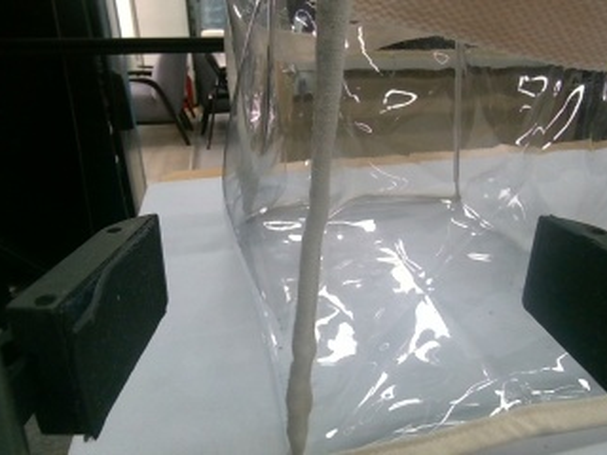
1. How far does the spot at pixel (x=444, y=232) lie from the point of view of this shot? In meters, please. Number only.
0.342
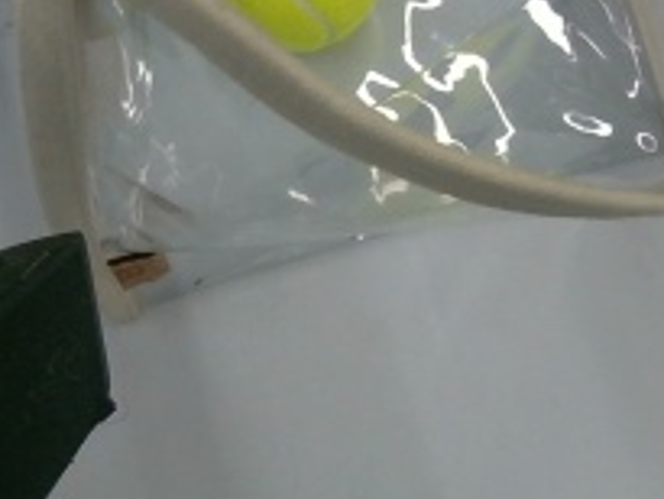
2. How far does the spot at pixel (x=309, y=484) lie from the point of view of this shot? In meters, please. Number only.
0.276
